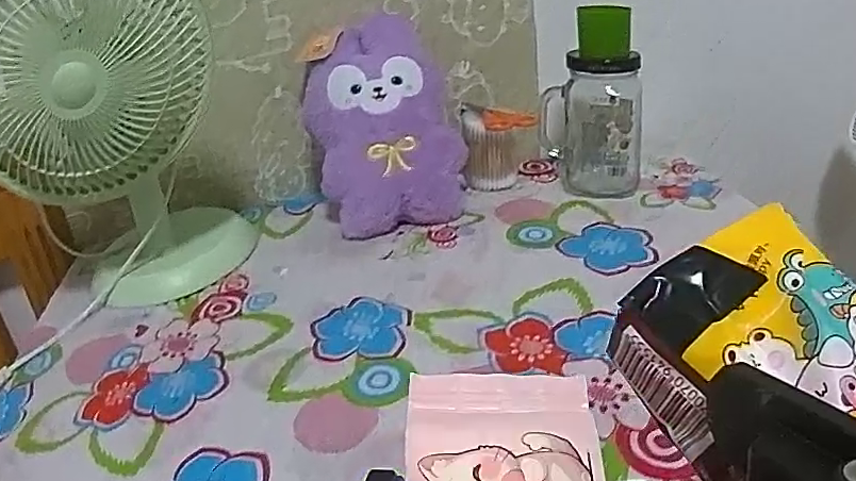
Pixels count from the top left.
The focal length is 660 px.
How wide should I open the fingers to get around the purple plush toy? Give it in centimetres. 12.0 centimetres
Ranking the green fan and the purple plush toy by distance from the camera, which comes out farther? the purple plush toy
